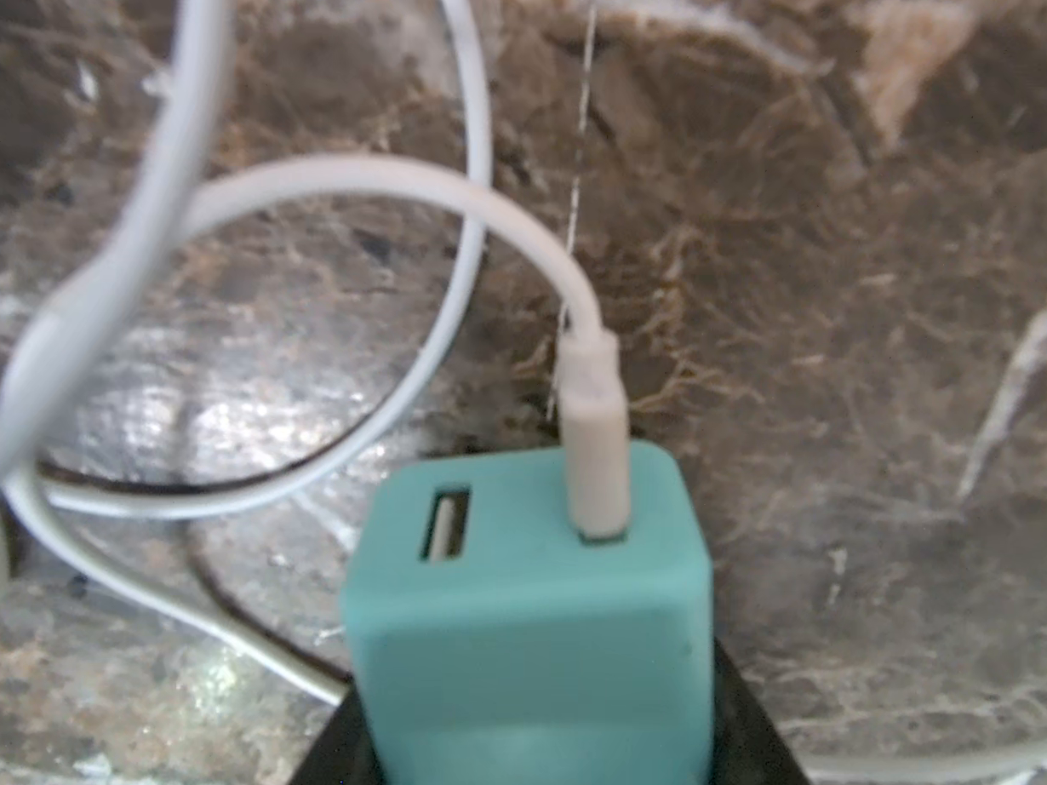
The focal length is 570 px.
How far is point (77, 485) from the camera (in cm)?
8.6
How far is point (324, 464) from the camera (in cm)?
8.3
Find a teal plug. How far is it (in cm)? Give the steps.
Position in the image: (530, 646)
Opposite edges: (354, 668), (711, 642)
Span in the image = √((711 − 354)² + (668 − 642)²) = 358 px
Real span ≈ 3.9 cm
Distance = focal length × real span / span in the image = 570 × 3.9 / 358 = 6.2 cm
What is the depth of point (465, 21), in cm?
6.5
